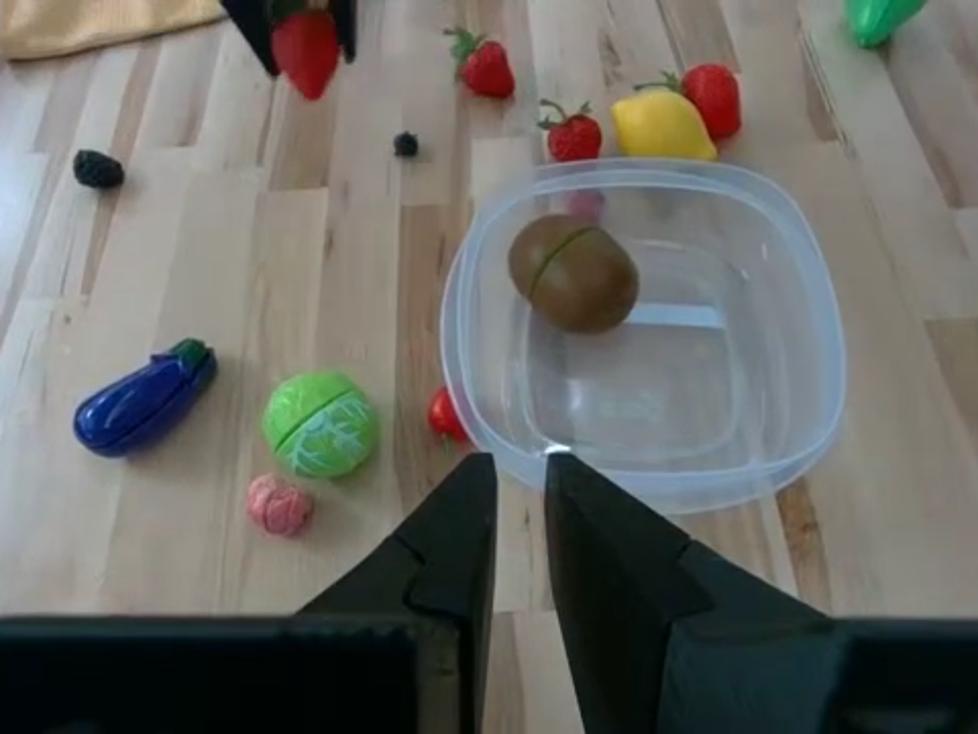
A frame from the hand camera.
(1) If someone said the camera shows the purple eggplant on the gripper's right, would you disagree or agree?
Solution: disagree
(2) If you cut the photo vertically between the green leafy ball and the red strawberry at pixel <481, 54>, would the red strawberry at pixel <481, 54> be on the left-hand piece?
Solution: no
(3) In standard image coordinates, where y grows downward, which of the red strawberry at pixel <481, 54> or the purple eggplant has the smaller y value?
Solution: the red strawberry
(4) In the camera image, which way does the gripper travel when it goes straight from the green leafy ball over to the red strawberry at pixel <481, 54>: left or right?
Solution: right
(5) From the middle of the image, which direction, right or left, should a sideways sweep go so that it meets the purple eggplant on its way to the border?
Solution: left
